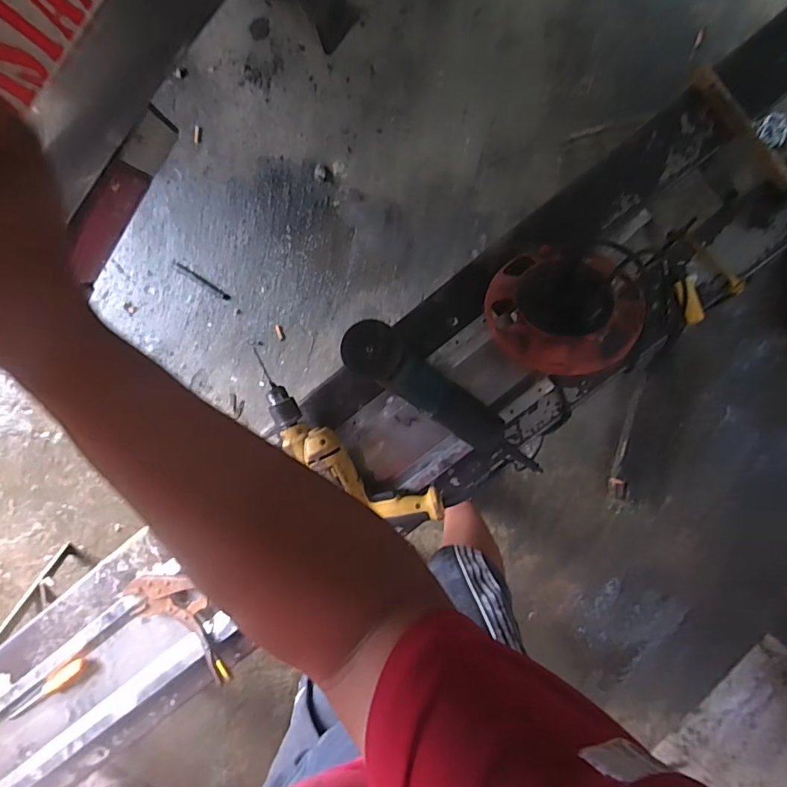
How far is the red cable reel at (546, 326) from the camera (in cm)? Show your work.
Edge pixels: (483, 311), (646, 311)
Actual size ≈ 22.2 cm
Size in pixels = 646 - 483 = 163 px
Focal length ≈ 480 px
Distance = focal length × actual size / size in pixels = 480 × 22.2 / 163 = 65.4 cm
